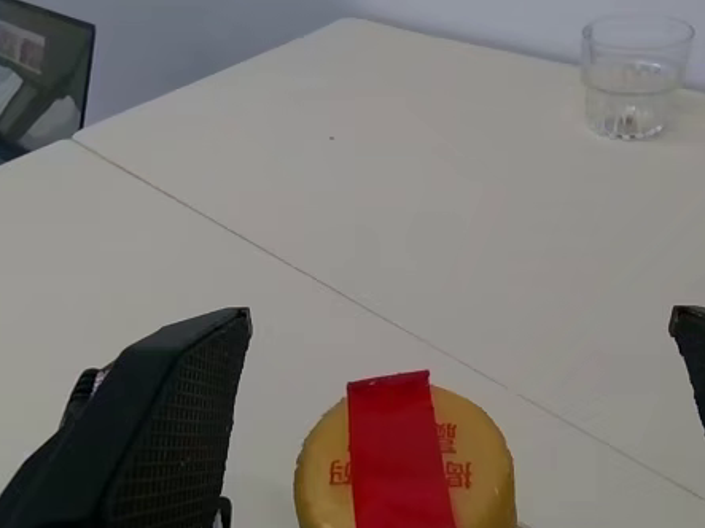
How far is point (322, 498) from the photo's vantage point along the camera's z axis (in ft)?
0.262

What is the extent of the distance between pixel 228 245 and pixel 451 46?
0.393 metres

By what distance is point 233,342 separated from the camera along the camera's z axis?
0.303 ft

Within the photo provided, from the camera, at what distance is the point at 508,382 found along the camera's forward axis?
32.3cm

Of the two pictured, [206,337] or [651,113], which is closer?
[206,337]

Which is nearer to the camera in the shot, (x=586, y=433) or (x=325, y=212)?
(x=586, y=433)

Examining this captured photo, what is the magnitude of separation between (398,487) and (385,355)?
0.275m

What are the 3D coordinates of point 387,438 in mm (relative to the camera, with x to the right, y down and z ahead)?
(5, 24, 85)

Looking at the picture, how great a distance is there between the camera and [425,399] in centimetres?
8.9

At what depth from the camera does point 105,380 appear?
0.240 ft

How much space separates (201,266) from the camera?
1.432ft

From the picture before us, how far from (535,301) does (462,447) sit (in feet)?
0.987

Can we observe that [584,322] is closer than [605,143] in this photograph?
Yes

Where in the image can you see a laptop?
[37,70]

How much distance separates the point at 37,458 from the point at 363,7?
80.5cm

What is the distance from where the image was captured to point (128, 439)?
0.211 ft

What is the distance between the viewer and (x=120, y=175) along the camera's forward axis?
1.823ft

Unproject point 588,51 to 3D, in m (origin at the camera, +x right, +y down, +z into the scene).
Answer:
(0.190, -0.172, 0.493)
